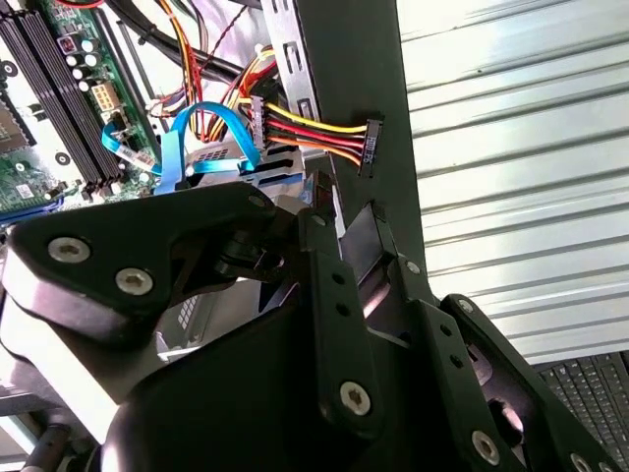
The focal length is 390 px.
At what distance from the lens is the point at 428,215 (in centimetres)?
38.7

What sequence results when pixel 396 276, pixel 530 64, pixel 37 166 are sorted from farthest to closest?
pixel 37 166 → pixel 530 64 → pixel 396 276

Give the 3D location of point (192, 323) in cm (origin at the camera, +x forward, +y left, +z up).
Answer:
(28.6, 8.9, -6.6)

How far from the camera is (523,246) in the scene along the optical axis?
0.405 metres

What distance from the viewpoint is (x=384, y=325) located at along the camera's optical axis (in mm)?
112

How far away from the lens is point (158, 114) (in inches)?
12.42

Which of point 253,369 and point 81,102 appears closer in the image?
point 253,369

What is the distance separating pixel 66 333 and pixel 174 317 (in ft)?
0.706

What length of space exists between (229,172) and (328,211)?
15.4cm

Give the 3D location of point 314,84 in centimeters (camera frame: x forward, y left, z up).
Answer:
(15.5, -0.1, 6.0)

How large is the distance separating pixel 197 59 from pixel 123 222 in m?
0.211

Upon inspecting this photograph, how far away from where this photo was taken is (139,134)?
322 mm

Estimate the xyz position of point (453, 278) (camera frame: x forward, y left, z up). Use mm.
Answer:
(427, -154, -49)

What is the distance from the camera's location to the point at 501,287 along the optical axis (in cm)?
43.6

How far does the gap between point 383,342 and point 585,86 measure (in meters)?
0.345

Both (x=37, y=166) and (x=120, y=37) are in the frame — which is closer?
(x=120, y=37)

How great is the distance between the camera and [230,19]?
288mm

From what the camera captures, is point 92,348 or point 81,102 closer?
point 92,348

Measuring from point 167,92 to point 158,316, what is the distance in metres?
0.289

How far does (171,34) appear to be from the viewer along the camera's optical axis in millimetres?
290

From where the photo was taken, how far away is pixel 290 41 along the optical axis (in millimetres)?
150

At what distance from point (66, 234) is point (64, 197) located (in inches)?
13.24

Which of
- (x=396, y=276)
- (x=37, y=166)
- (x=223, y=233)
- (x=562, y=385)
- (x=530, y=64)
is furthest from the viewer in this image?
(x=562, y=385)
